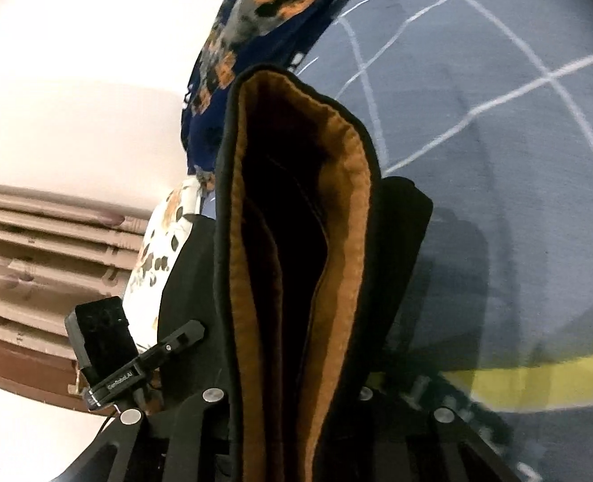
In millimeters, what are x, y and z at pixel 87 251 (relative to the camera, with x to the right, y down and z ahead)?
(-899, 19, 937)

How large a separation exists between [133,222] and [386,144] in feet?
3.956

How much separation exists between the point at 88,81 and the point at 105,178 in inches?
17.44

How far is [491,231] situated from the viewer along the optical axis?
9.7 cm

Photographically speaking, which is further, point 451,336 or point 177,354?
point 177,354

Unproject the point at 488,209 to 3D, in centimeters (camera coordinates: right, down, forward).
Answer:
(8.5, -1.6, 9.9)

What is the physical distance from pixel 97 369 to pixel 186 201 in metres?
0.658

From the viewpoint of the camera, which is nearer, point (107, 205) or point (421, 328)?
point (421, 328)

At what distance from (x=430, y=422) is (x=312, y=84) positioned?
12.39 inches

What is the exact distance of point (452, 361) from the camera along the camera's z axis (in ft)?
0.323

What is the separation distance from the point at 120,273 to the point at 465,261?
124.9 centimetres

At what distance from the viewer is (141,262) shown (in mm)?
841

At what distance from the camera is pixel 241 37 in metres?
0.310

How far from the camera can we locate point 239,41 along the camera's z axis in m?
0.315

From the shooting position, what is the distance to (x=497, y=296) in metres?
0.089

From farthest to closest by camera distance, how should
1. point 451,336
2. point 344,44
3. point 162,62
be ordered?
point 162,62
point 344,44
point 451,336

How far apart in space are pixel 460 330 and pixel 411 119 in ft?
0.405

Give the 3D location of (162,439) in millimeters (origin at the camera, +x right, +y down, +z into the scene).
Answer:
(-38, 55, 55)

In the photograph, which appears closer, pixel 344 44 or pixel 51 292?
pixel 344 44

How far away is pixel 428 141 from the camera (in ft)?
0.445

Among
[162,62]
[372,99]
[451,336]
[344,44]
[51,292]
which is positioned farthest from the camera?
[51,292]

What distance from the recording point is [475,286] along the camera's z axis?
0.099 meters

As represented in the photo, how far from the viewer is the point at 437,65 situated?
13.2 cm
